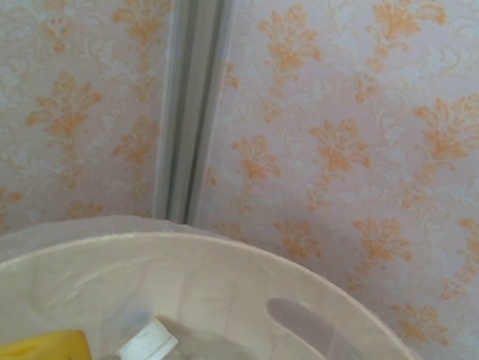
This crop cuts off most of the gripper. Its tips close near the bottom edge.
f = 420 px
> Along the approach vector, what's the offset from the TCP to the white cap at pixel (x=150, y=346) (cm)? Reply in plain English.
11.2 cm or so.
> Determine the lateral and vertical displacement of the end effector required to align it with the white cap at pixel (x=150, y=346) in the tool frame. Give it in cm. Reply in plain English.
The alignment correction needed for the white cap at pixel (x=150, y=346) in the tool frame is 8.4 cm left and 11.6 cm down.
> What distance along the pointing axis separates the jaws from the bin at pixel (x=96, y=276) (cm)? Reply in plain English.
About 10.6 cm.
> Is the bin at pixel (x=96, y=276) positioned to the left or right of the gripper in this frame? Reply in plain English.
Hmm, left.
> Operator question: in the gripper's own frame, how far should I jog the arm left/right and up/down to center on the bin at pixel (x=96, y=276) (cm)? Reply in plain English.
The in-plane displacement from the gripper axis to the bin at pixel (x=96, y=276) amounts to 10.3 cm left and 6.1 cm down.
